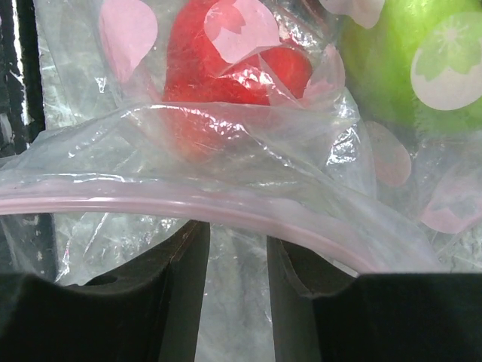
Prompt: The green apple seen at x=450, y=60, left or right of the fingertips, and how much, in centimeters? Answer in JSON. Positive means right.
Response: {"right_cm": 6.4}

